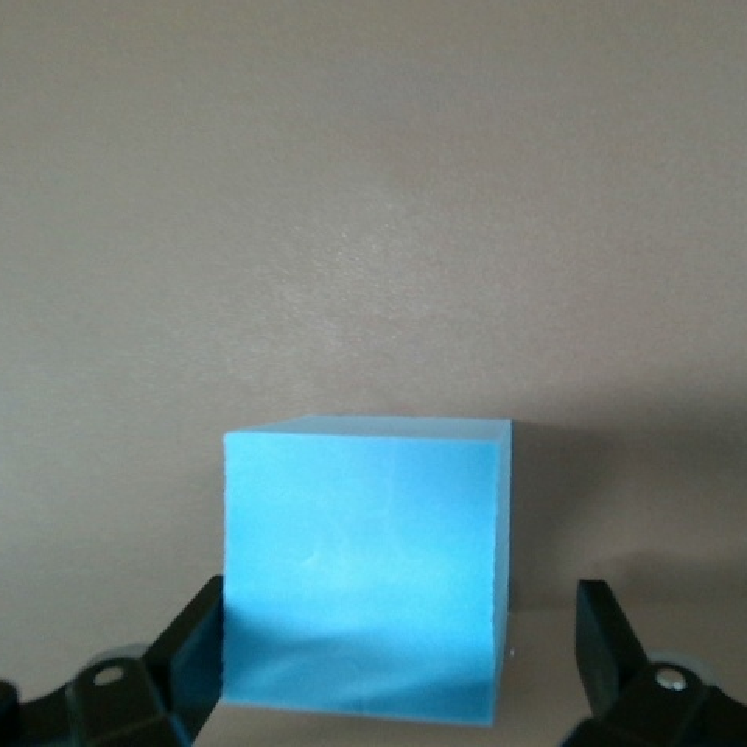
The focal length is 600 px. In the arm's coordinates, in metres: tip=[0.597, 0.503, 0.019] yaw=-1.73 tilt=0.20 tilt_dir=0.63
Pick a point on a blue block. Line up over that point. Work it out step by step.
Blue block: at (369, 522)
Where the gripper would land: (415, 595)
Error right in the picture ≈ -0.002 m
Error up in the picture ≈ 0.027 m
Picture right, in the arm's axes = (cos(yaw), sin(yaw)) = (cos(-1.73), sin(-1.73)) = (-0.159, -0.987)
Picture up, in the arm's axes = (-sin(yaw), cos(yaw)) = (0.987, -0.159)
Move = error right × picture right + error up × picture up = -0.002 × (-0.159, -0.987) + 0.027 × (0.987, -0.159) = (0.027, -0.002) m
Goal = tip + move = (0.597, 0.503) + (0.027, -0.002) = (0.624, 0.501) m
Length of the move = √(0.027² + (-0.002)²) = 0.027 m
Lined up before the move (within 0.02 m)? 0.027 ≥ 0.02, so no
